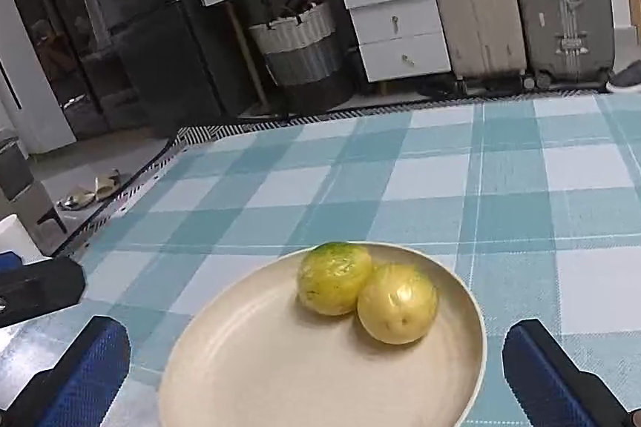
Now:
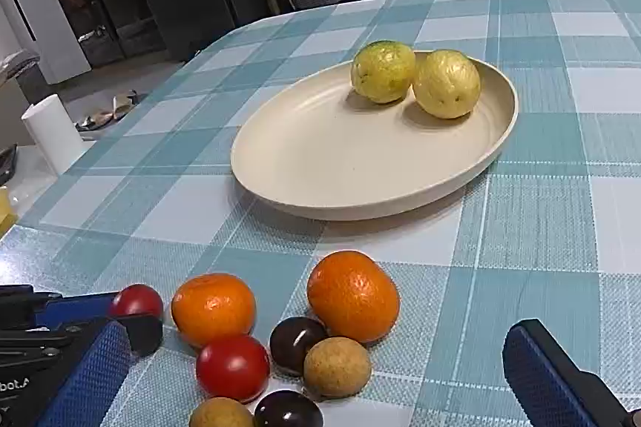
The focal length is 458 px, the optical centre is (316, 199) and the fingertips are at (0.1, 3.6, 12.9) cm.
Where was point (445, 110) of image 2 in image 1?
[393, 335]
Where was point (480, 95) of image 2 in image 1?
[437, 309]
